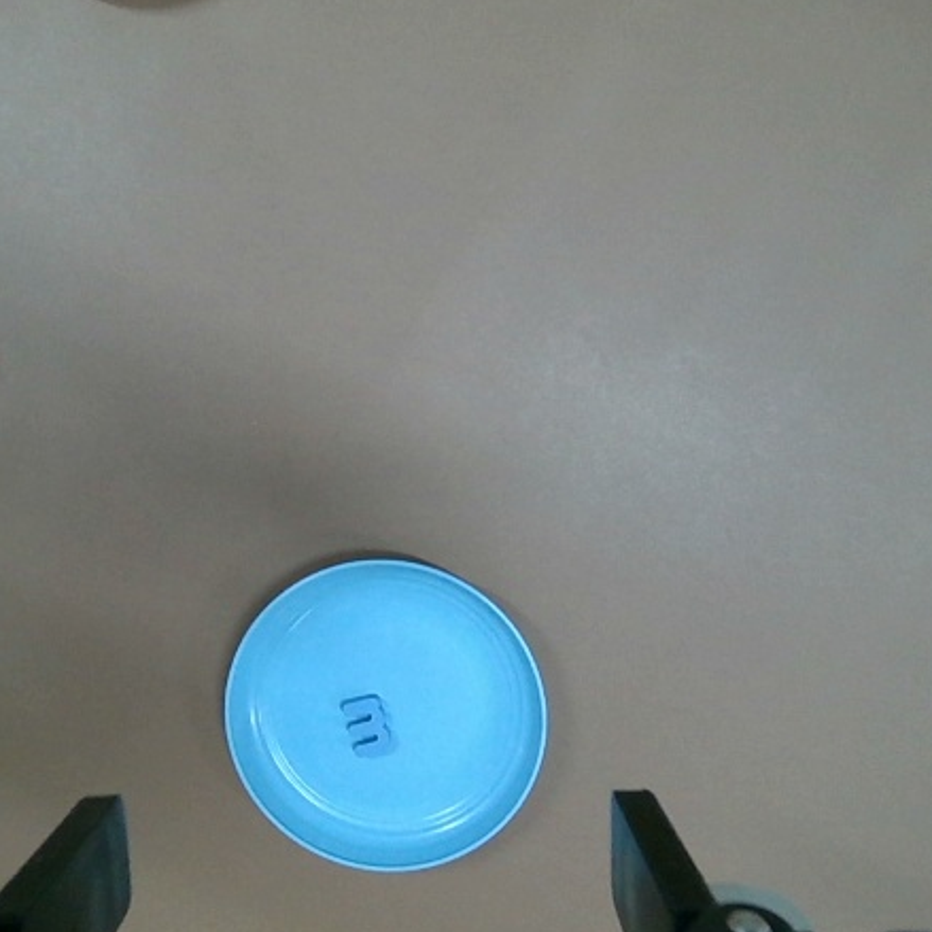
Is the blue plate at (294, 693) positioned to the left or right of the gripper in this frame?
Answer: left
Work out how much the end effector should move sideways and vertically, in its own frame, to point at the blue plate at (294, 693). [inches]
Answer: left by 2.7, down by 3.9
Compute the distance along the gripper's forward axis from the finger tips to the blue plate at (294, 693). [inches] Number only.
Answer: 13.6
